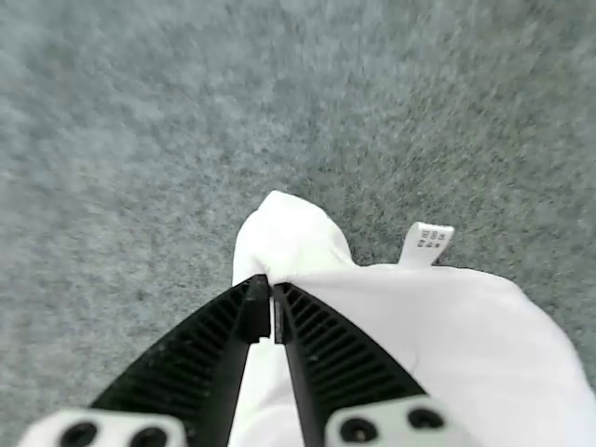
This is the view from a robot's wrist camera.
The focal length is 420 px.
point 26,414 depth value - 6.8 inches
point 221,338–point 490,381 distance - 3.9 inches
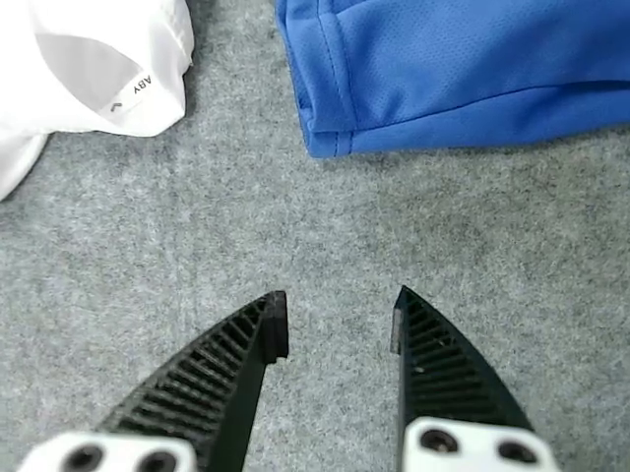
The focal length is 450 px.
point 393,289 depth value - 7.3 inches
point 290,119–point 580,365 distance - 6.0 inches
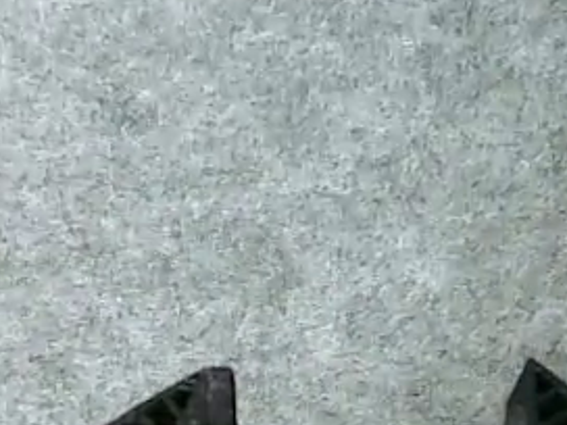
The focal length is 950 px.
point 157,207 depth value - 8.3 inches
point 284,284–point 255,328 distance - 0.5 inches
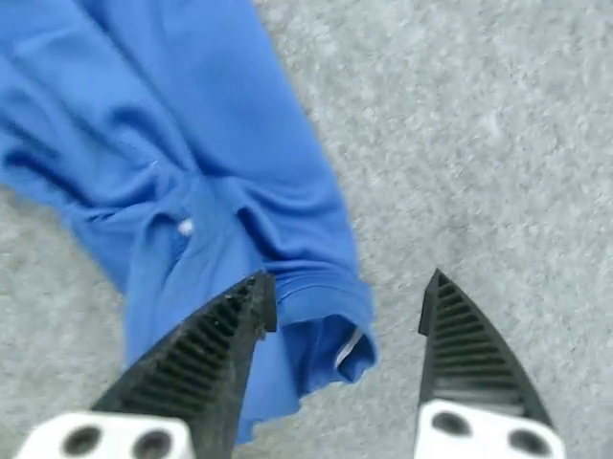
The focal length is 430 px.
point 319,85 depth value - 8.1 inches
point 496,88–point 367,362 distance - 6.2 inches
